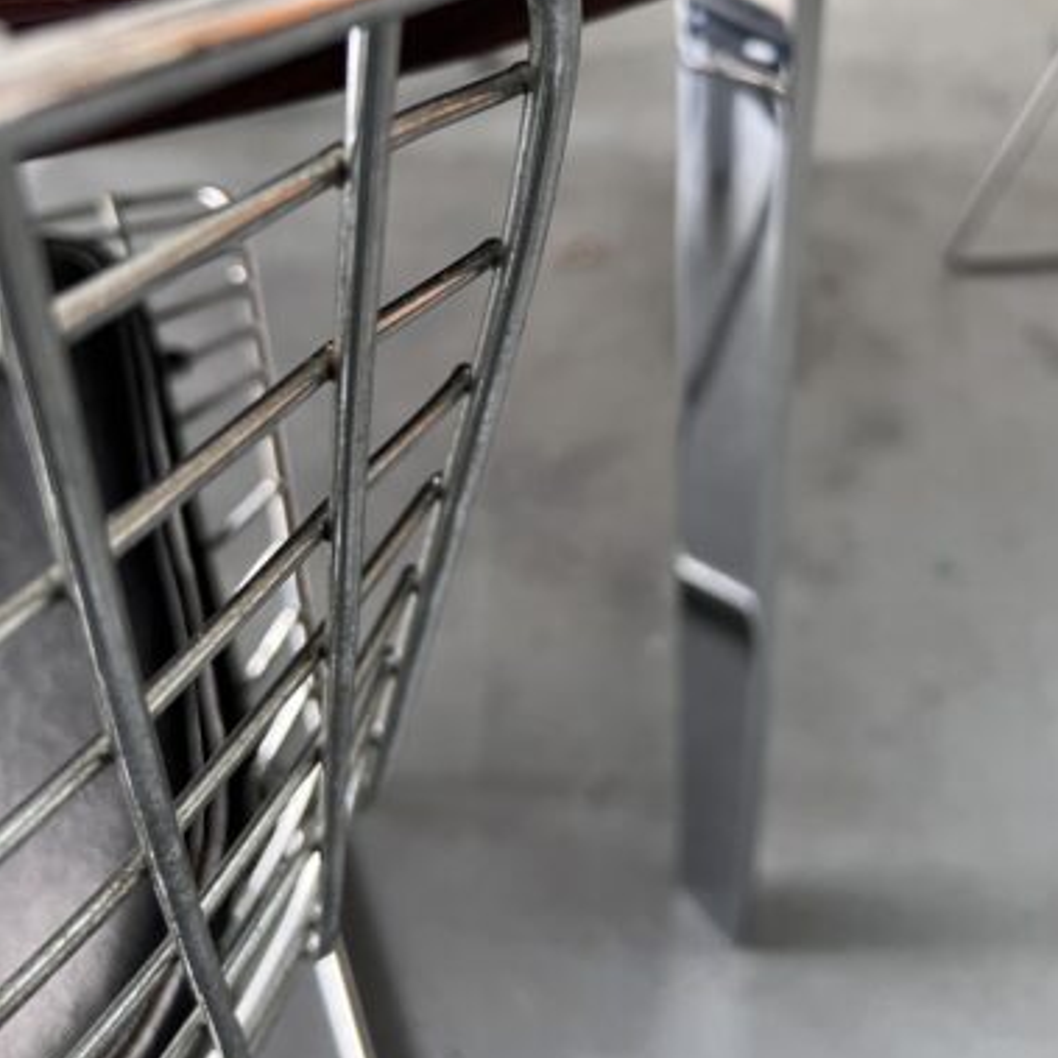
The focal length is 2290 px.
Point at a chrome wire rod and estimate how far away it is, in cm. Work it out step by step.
Location: (353, 420)
Opposite edges: (328, 947), (395, 18)
Size in pixels = sqrt((395 - 328)^2 + (947 - 18)^2) = 931 px
Actual size: about 31.0 cm
Distance from the camera = focal length * actual size / size in pixels = 2290 * 31.0 / 931 = 76.3 cm
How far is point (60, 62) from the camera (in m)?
0.641
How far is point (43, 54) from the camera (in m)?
0.642
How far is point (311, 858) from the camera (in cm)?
96.6
